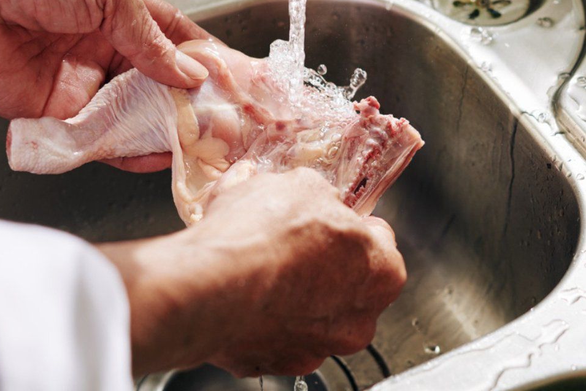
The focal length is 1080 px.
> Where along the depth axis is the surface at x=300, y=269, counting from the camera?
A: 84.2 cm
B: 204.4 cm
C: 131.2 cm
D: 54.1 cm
D
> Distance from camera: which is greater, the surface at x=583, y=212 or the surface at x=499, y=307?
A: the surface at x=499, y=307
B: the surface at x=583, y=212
A
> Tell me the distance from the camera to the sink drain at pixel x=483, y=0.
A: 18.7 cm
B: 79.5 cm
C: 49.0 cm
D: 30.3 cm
B
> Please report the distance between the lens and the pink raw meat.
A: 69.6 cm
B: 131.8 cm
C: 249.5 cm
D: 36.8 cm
A
